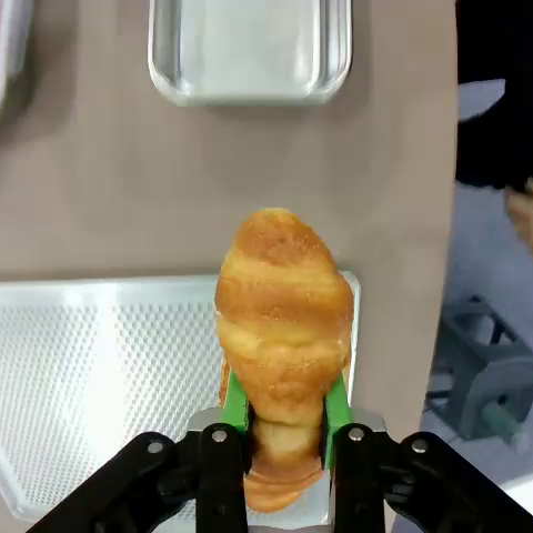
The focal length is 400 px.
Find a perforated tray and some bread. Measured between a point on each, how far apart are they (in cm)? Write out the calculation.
Perforated tray: pixel (67, 369), depth ≈ 32.4 cm
Bread: pixel (284, 297), depth ≈ 11.1 cm
Gap in the image plane ≈ 21.4 cm
Depth gap = 32.4 - 11.1 = 21.3 cm
Total distance = sqrt(gap in the image plane^2 + depth gap^2) = sqrt(21.4^2 + 21.3^2) = 30.2 cm
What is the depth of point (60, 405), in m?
0.334
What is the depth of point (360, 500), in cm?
7.8
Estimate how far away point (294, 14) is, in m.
0.263
